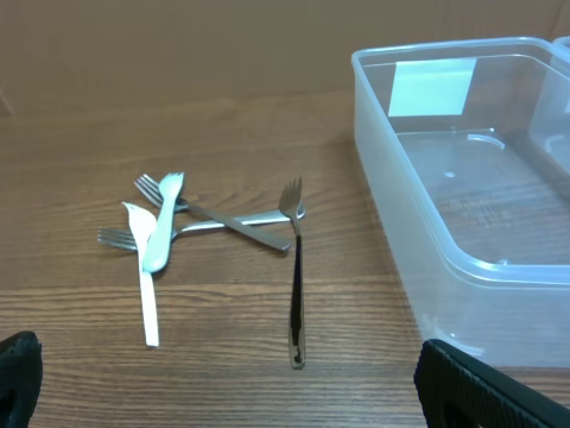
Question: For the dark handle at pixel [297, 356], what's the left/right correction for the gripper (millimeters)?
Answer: 44 millimeters right, approximately.

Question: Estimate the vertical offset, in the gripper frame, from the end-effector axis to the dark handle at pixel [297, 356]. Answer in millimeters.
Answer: Go 125 millimeters down.

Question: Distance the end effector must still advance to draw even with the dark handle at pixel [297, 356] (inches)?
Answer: Estimated 4.7 inches.

